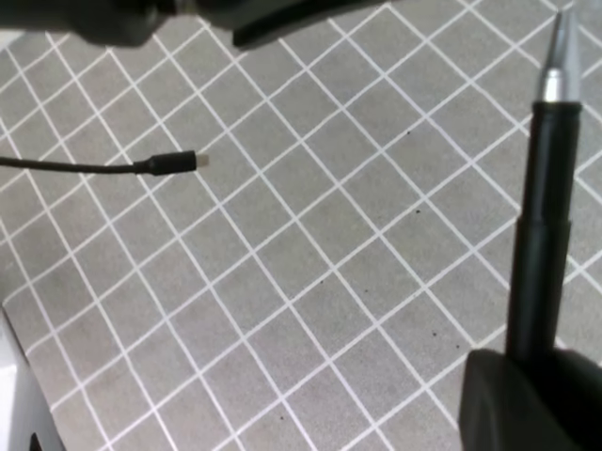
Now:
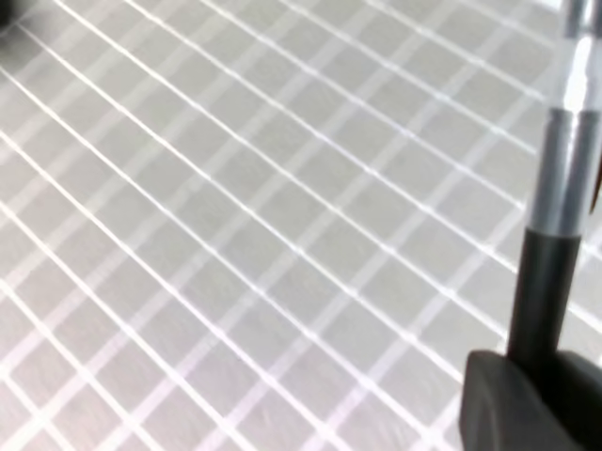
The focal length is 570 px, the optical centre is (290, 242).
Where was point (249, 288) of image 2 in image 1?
[463, 245]
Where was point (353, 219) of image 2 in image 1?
[591, 189]
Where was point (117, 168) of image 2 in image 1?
[337, 104]
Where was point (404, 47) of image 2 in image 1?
out of view
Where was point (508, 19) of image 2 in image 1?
out of view
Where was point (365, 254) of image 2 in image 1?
[601, 229]
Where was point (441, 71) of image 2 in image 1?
out of view
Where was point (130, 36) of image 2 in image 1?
out of view
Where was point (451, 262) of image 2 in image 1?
out of view
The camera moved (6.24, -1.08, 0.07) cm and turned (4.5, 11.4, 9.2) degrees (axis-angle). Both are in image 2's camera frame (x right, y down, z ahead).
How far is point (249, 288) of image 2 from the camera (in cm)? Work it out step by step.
Same point in image 1: (463, 245)
Lens distortion: small
Without the rotation = (463, 245) rotated by (-4.5, -11.4, -9.2) degrees = (347, 271)
Parallax in x = 347 − 249 = 98 px
Pixels from centre = 347 − 290 = 57 px
Depth = (focal length × move right − pixels from centre × move ahead) / parallax = (570 × 6.24 − 57 × 0.07) / 98 = (3556.8 − 3.99) / 98 = 3552.81 / 98 = 36.3 cm
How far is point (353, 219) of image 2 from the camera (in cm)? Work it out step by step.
Same point in image 1: (591, 189)
Lens distortion: small
Without the rotation = (591, 189) rotated by (-4.5, -11.4, -9.2) degrees = (450, 201)
Parallax in x = 450 − 353 = 97 px
Pixels from centre = 450 − 290 = 160 px
Depth = (focal length × move right − pixels from centre × move ahead) / parallax = (570 × 6.24 − 160 × 0.07) / 97 = (3556.8 − 11.2) / 97 = 3545.6 / 97 = 36.6 cm
